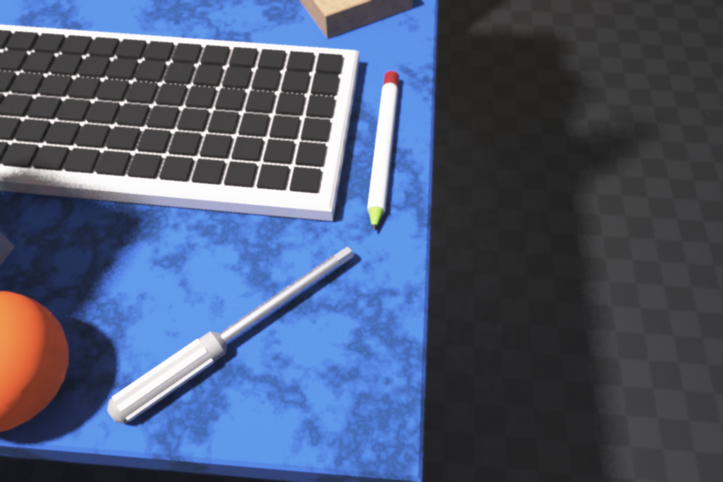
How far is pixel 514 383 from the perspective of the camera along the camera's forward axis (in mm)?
938

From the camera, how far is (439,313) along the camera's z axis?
3.278 ft

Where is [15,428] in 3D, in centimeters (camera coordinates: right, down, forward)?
(-16.7, 9.1, 30.6)

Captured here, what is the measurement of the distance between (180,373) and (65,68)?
0.755 ft

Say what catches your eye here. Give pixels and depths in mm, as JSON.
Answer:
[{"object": "pen", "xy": [383, 148], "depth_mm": 381}]

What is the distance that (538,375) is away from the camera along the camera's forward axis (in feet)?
3.099

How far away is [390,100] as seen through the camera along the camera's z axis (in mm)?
402

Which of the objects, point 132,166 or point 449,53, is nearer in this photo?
point 132,166

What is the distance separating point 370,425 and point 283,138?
0.577 feet

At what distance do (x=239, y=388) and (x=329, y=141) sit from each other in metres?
0.153

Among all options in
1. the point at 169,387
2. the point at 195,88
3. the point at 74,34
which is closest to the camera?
the point at 169,387

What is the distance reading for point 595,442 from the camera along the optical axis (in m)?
0.892

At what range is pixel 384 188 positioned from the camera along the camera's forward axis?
0.367m

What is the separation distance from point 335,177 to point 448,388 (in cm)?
64.0

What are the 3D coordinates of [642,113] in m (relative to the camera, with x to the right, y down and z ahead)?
(0.539, -0.245, 1.214)

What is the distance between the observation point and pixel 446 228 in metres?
1.082

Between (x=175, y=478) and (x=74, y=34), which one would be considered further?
(x=175, y=478)

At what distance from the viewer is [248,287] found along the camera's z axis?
0.344 metres
